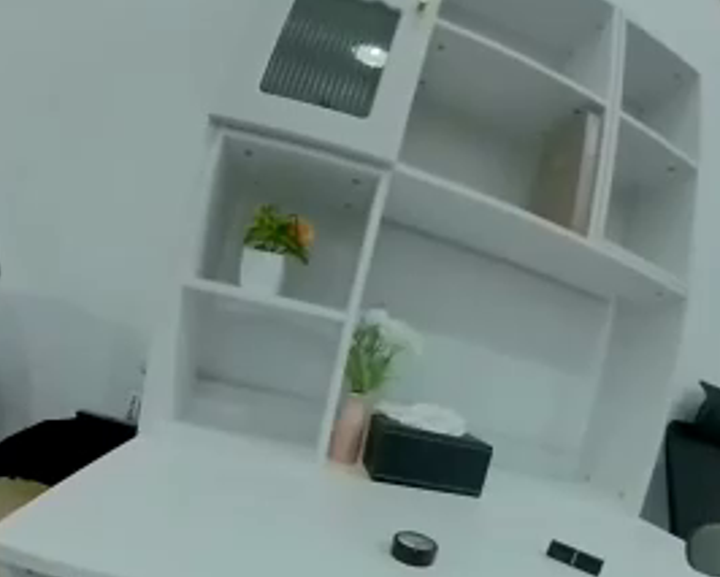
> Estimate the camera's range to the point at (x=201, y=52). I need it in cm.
93.4
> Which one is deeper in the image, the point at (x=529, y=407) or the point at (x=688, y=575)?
point at (x=529, y=407)
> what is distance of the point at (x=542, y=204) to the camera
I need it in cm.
85.7
